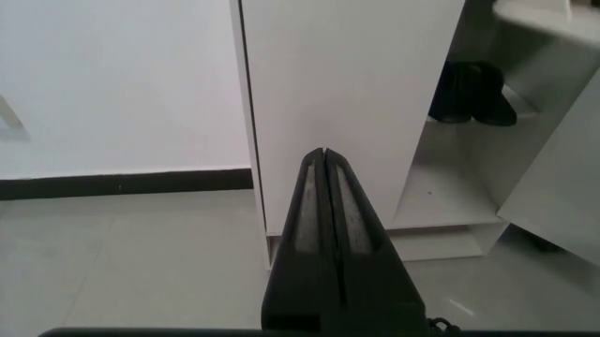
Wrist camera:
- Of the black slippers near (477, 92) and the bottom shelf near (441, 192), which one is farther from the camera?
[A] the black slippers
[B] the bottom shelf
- B
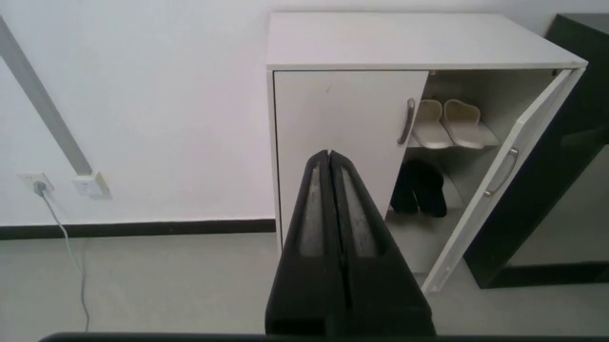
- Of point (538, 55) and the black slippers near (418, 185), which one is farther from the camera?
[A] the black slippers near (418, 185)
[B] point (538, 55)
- A
